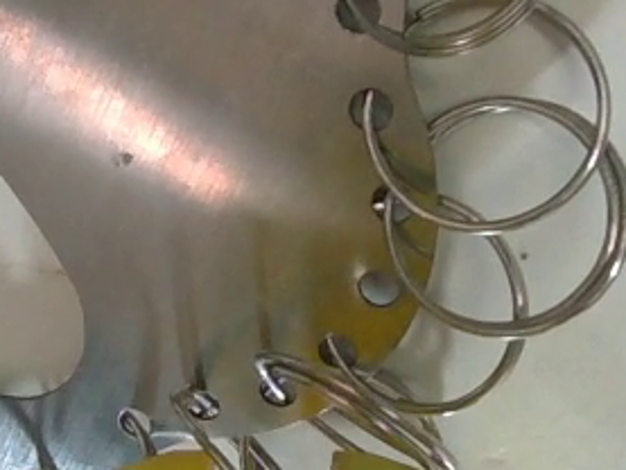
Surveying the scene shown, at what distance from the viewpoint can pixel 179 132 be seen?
0.097m

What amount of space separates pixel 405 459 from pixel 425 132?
0.129 feet

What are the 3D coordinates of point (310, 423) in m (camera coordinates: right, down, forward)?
(0.000, 0.022, 0.106)

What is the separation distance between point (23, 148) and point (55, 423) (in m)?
0.037

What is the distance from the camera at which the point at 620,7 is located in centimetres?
8.2

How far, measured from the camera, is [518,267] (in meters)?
0.093

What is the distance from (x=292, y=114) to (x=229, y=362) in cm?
3.1

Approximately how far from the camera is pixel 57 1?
95mm

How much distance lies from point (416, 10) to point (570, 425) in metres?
0.047

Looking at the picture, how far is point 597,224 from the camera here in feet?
0.295

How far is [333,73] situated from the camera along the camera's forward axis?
90mm

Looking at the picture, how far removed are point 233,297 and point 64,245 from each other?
0.072ft

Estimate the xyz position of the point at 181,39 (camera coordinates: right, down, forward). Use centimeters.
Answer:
(-1.4, -2.1, 9.3)

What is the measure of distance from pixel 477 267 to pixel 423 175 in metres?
0.012

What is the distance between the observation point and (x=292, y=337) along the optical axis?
3.99 inches

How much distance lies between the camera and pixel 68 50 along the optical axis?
9.7 cm

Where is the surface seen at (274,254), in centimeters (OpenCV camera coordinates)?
(-0.4, 0.2, 9.9)

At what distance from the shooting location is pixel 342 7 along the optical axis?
8.7 cm
